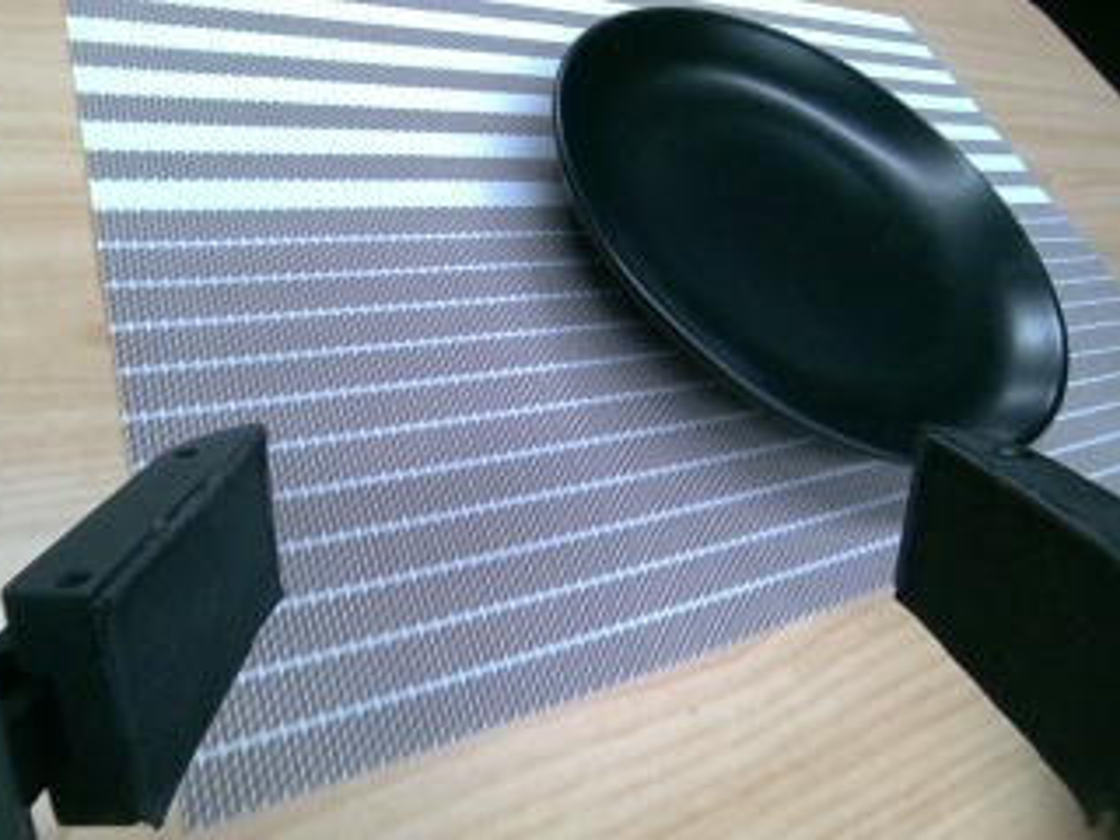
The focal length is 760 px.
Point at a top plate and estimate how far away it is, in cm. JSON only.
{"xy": [806, 236], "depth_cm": 29.4}
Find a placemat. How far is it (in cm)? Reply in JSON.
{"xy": [561, 519], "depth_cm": 20.0}
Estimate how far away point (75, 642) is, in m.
0.061
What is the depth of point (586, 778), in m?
0.170
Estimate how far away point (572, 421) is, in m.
0.217
